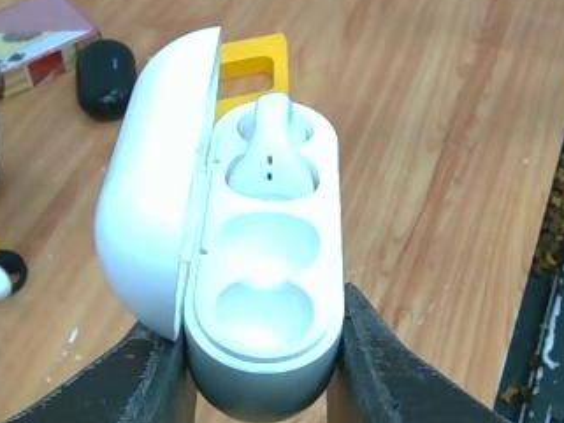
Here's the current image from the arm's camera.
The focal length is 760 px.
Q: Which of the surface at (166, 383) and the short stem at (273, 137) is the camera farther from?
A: The short stem at (273, 137), by depth.
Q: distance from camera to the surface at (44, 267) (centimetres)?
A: It's about 42.3 cm away.
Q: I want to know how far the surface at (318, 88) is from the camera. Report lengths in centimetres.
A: Somewhere near 51.4 cm.
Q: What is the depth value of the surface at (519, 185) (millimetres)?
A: The depth is 464 mm.
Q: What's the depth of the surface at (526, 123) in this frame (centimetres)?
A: About 49.8 cm from the camera.
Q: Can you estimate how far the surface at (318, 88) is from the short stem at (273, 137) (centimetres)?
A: That's roughly 39.0 cm.
